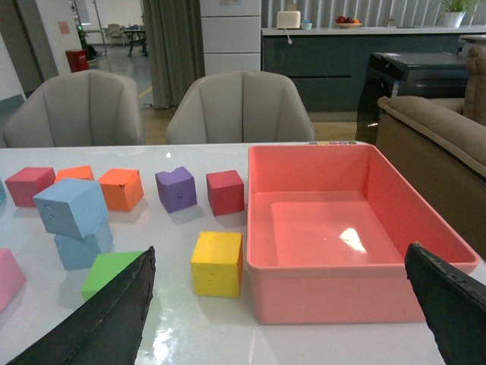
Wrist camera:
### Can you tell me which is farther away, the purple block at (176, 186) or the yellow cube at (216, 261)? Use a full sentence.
Out of the purple block at (176, 186) and the yellow cube at (216, 261), the one further from the camera is the purple block.

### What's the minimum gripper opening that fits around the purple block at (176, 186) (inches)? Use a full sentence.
To grasp the purple block at (176, 186), the gripper must open about 2.8 in.

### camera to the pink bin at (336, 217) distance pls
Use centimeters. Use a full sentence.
From where the picture was taken, the pink bin at (336, 217) is about 55.3 cm away.

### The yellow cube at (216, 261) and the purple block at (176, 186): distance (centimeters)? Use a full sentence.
A string stretched from the yellow cube at (216, 261) to the purple block at (176, 186) would measure 22.7 cm.

